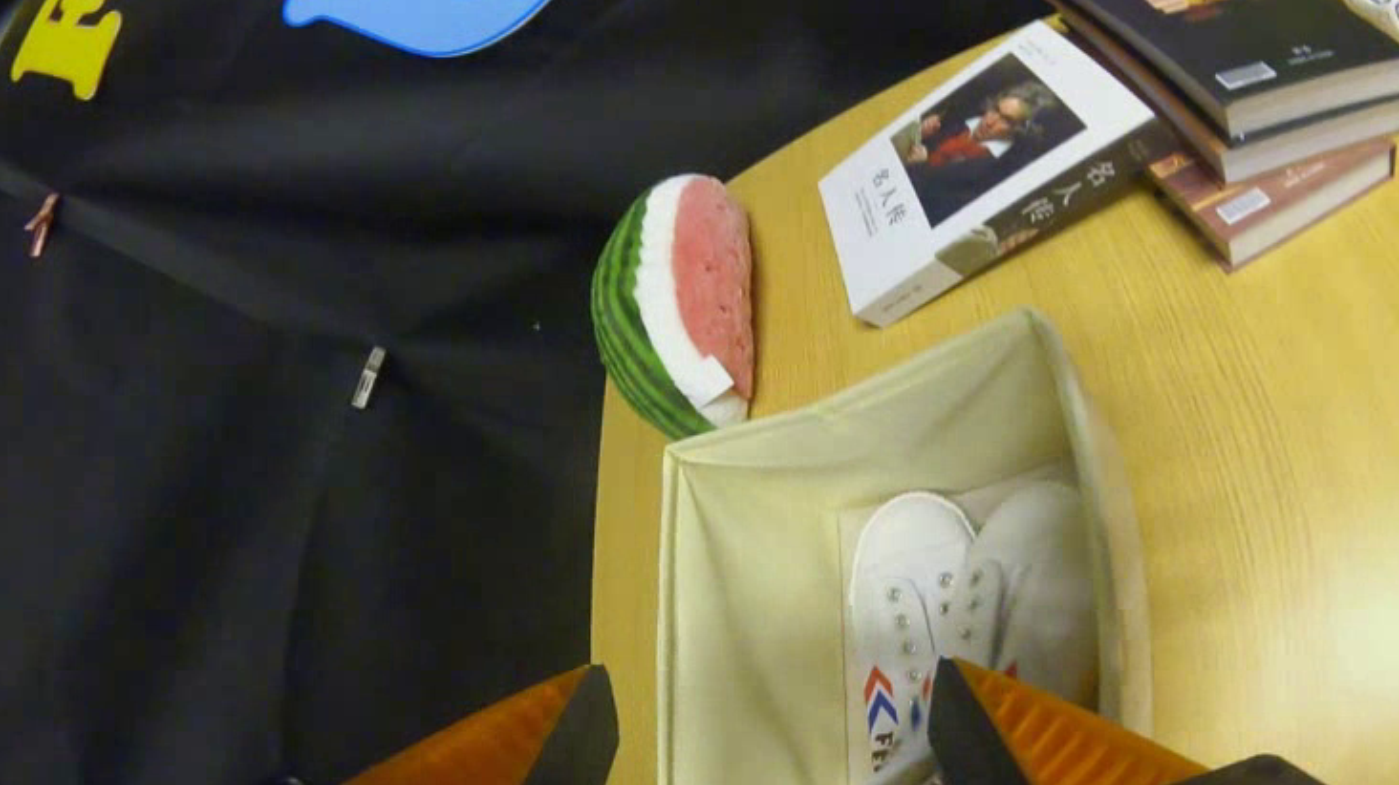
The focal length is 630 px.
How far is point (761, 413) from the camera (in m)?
0.552
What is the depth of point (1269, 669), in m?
0.237
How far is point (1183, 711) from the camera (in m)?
0.261
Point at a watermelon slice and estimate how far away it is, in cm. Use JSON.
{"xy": [667, 293], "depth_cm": 49.9}
